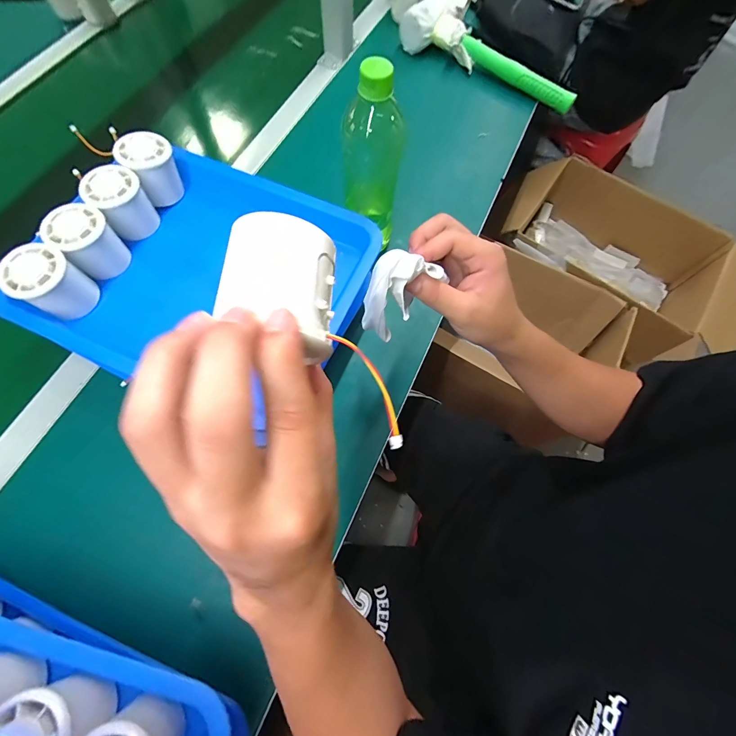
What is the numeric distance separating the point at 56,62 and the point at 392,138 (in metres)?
0.793

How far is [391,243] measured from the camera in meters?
0.505

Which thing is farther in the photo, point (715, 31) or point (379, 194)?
point (715, 31)

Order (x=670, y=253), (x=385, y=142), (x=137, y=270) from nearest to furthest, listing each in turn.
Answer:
1. (x=385, y=142)
2. (x=137, y=270)
3. (x=670, y=253)

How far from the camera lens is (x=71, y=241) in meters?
0.339

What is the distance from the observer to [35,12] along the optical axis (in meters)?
0.633

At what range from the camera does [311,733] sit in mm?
221

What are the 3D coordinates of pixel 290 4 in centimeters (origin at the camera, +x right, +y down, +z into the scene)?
(-17.4, -81.8, 78.3)

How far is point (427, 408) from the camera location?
0.634m

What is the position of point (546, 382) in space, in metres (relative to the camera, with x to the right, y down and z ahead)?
(0.179, 0.014, 0.348)

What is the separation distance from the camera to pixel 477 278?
0.926ft

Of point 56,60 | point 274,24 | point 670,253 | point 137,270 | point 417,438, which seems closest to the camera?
point 137,270

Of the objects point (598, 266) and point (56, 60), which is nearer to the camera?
point (56, 60)

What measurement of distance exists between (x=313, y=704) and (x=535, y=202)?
1.398 metres

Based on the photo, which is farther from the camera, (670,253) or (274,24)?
(670,253)

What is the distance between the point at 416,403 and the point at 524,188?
1.000 metres

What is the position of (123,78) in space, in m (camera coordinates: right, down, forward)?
(-0.527, -0.623, 0.750)

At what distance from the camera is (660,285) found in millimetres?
1125

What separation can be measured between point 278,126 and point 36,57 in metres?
0.457

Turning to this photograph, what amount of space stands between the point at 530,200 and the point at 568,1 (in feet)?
1.864

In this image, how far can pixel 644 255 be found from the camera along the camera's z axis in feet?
3.636

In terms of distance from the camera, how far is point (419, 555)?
0.542 m

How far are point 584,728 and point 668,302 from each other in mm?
1294
